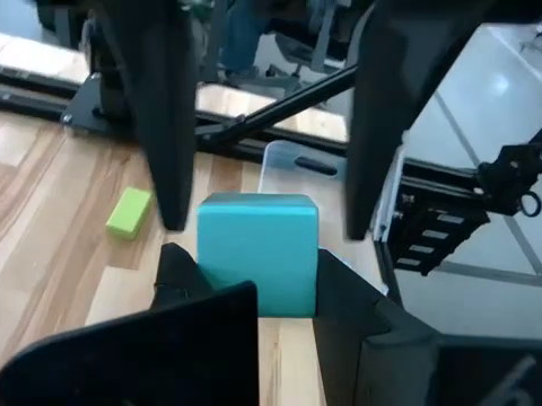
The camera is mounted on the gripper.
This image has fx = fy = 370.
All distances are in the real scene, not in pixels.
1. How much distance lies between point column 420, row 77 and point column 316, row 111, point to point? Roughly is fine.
My estimate is 63 cm.
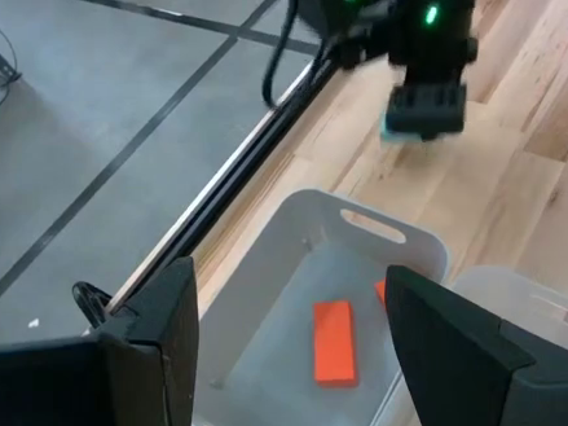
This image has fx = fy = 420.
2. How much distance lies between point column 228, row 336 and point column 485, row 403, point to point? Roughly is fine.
My estimate is 30 cm.
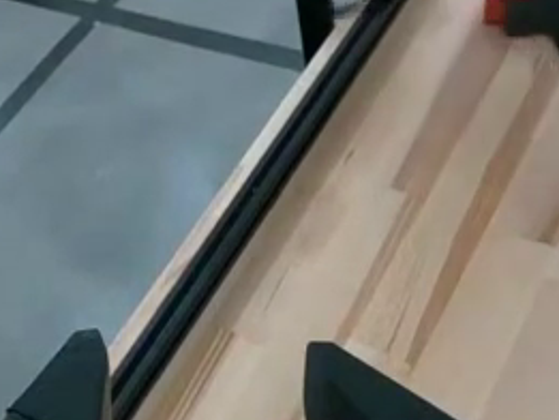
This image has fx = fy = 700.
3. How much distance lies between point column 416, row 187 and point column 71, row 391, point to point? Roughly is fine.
My estimate is 45 cm.
